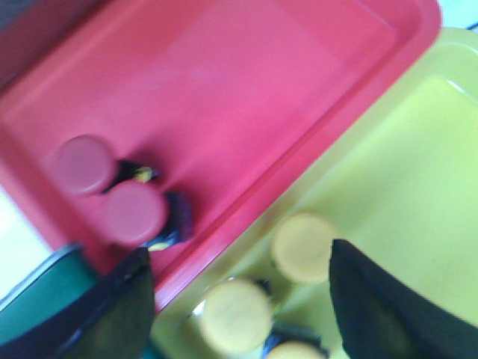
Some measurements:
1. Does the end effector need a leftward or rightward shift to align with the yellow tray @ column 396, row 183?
Right.
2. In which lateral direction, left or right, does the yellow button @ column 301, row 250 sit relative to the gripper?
Easy: right.
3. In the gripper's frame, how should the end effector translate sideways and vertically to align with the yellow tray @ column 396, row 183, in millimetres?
It's 113 millimetres right and 33 millimetres down in the gripper's frame.
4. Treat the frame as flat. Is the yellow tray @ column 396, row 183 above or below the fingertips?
The yellow tray @ column 396, row 183 appears above the fingertips in the frame.
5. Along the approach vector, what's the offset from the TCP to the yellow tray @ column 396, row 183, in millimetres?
It's 155 millimetres.
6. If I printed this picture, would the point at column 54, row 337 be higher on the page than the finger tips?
No.
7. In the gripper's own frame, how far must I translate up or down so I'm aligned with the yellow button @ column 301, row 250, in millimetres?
Go 40 millimetres down.
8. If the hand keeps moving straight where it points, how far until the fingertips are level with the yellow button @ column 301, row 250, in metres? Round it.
It's 0.07 metres.
